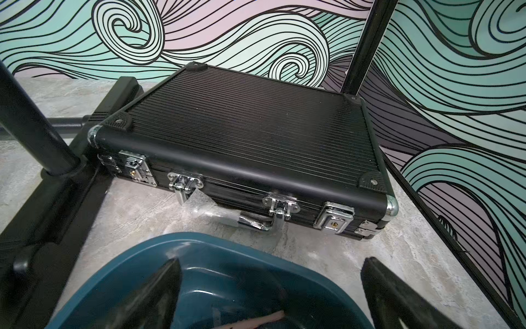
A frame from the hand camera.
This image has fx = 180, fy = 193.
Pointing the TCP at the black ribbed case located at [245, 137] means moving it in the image up.
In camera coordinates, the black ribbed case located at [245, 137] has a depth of 8.0 inches.
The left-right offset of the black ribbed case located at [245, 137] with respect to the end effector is 1.0 inches to the left.
